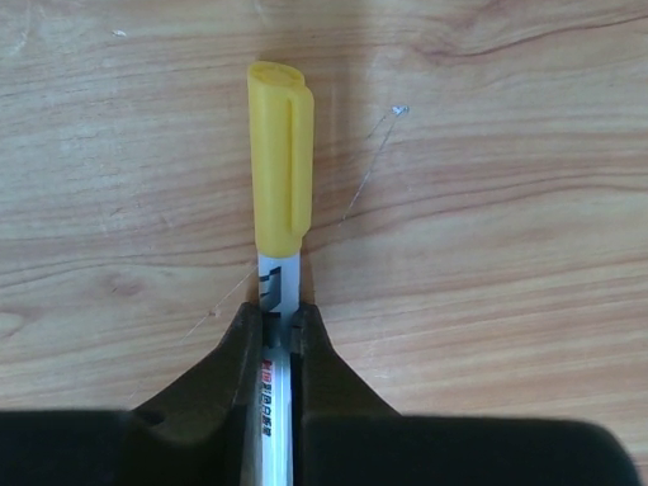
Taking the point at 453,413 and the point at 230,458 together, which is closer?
the point at 230,458

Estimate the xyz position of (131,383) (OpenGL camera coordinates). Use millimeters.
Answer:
(-58, -42, -162)

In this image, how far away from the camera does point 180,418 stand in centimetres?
7.3

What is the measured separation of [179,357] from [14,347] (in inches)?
1.83

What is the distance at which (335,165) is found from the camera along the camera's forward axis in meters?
0.127

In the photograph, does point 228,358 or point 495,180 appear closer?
point 228,358

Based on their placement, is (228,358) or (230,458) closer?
(230,458)

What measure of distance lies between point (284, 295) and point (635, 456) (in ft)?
0.509

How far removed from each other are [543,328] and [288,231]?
8.6 centimetres

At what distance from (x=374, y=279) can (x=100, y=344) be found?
3.13 inches

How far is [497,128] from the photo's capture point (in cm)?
12.5

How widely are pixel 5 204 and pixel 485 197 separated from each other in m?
0.115

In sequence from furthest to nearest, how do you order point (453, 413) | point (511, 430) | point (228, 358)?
point (453, 413) > point (228, 358) > point (511, 430)

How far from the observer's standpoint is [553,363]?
0.170 m

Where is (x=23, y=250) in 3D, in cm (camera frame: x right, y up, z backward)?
(-7.5, -0.2, -13.3)

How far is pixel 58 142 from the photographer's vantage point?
119mm

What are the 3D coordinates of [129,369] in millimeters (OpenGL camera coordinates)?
(-57, -37, -159)

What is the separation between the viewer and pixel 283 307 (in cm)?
13.4

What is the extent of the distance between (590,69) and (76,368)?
154mm

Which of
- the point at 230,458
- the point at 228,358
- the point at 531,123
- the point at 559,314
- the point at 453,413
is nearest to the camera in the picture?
the point at 230,458

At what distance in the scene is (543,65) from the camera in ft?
0.385

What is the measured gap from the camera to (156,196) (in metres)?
0.128

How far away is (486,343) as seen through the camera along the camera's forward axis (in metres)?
0.163
